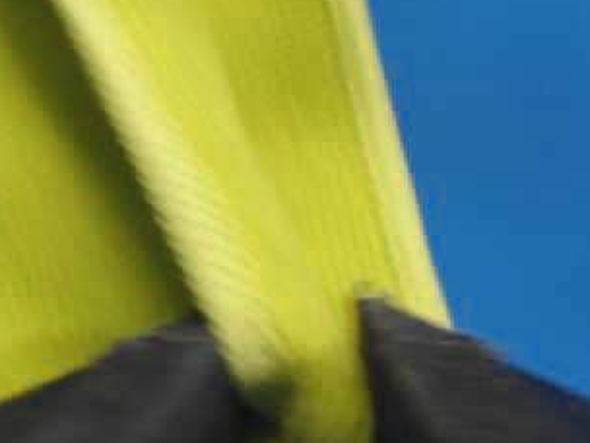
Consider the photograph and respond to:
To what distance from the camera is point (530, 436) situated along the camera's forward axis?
0.092 m

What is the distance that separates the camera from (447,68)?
15.8cm

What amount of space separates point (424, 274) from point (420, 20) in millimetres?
33

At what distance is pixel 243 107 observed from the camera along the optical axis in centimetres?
16.4

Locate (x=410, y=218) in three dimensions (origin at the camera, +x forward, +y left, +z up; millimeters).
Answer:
(161, -15, 0)

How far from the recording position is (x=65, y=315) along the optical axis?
16.0 centimetres

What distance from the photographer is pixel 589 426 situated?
9.4 cm

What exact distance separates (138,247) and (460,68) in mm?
47

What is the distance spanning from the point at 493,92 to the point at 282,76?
0.092 ft

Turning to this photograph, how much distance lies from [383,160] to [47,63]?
46mm

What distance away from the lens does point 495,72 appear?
0.158 meters

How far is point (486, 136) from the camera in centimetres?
15.4

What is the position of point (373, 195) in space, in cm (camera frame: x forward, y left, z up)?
(16.3, -1.0, 0.3)

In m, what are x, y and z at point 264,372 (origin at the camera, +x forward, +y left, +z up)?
(0.142, 0.003, -0.017)

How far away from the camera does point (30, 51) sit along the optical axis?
16.4 cm

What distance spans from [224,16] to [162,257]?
0.033 meters

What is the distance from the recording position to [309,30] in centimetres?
16.5

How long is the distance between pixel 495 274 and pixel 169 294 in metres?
0.043
